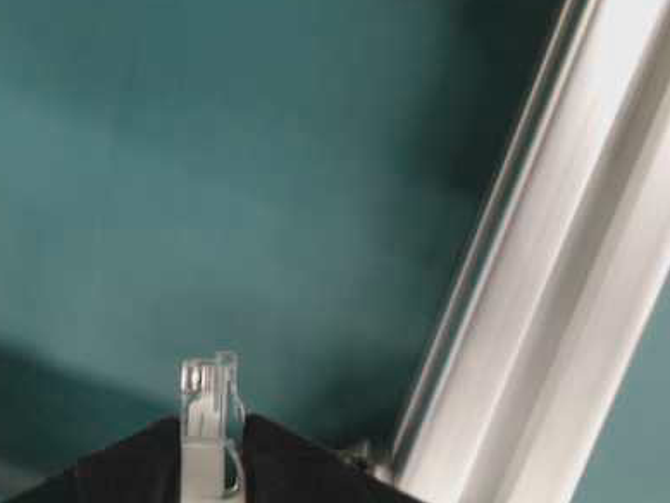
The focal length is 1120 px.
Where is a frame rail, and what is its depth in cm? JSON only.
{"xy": [591, 274], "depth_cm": 19.5}
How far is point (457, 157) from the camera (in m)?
0.218
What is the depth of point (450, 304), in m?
0.220
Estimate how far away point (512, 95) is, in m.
0.215
